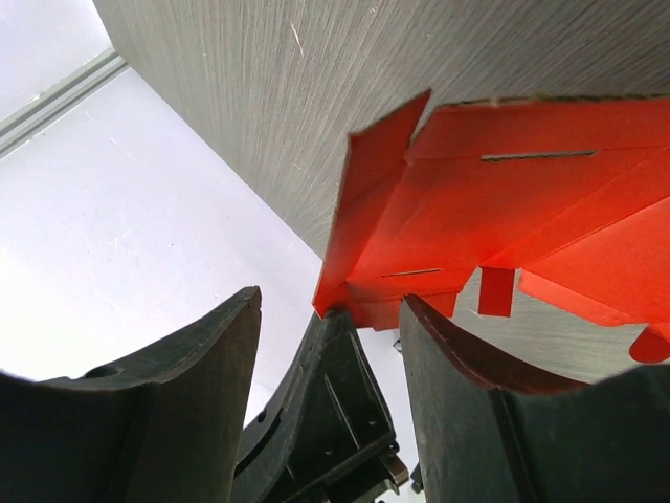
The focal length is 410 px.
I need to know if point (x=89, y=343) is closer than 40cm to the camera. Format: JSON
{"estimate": false}
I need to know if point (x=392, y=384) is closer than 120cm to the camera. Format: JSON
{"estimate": true}
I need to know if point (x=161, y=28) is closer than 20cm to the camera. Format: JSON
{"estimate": false}
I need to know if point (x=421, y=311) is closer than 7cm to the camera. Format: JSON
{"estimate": false}
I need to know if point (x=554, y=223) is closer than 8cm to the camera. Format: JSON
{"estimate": false}
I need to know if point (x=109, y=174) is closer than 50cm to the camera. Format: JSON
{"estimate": false}
